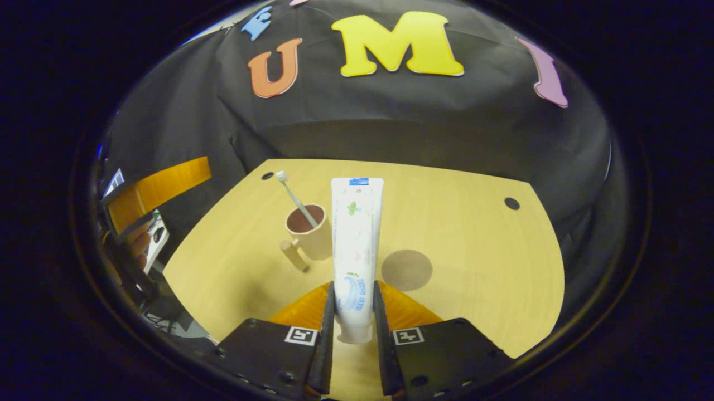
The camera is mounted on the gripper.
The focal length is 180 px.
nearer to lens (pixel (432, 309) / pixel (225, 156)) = Pixel (432, 309)
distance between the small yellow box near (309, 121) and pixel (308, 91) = Not in this picture
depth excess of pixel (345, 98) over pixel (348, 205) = 36.4 centimeters
